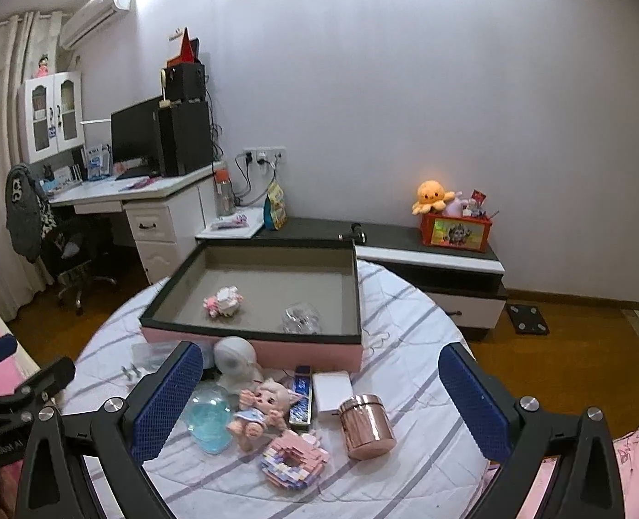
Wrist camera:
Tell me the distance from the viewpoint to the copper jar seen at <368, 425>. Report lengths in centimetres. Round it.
Approx. 21 cm.
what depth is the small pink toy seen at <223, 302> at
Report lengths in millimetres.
Approx. 378 mm.
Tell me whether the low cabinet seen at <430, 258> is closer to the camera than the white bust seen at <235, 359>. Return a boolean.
False
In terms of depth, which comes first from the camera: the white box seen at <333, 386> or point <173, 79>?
The white box seen at <333, 386>.
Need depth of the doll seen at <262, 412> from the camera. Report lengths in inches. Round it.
Approx. 9 in.
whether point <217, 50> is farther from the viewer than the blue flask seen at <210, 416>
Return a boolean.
True
